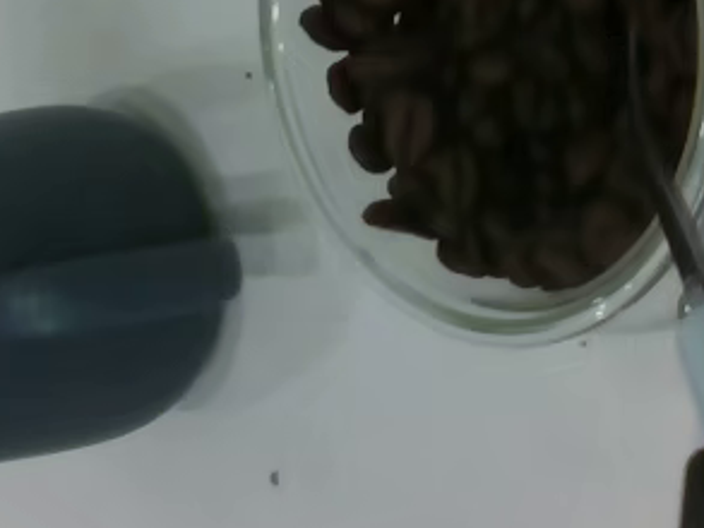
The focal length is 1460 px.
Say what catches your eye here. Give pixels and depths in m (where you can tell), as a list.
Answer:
- grey cup (25, 315): 0.324 m
- clear coffee cup (496, 18)

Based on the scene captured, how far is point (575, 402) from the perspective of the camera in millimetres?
302

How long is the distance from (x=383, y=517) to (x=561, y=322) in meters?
0.156

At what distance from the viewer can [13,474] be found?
0.506 meters

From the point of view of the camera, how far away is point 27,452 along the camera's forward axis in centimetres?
37.4

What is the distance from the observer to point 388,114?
22.3cm

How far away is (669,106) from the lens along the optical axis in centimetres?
19.9

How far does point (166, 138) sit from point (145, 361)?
6.5 cm

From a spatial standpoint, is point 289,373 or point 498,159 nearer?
point 498,159

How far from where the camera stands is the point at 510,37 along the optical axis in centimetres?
21.1

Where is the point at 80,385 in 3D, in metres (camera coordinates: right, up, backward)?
(-0.066, -0.030, -0.355)

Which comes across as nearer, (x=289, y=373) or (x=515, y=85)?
(x=515, y=85)

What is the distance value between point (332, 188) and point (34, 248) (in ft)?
0.421

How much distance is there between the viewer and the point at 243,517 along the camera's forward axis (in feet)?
1.315

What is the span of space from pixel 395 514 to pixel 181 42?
0.133 metres

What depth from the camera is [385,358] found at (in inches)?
13.52

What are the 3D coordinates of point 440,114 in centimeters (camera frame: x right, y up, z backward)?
(1.3, 2.2, -21.9)

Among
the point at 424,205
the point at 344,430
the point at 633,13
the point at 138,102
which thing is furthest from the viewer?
the point at 138,102
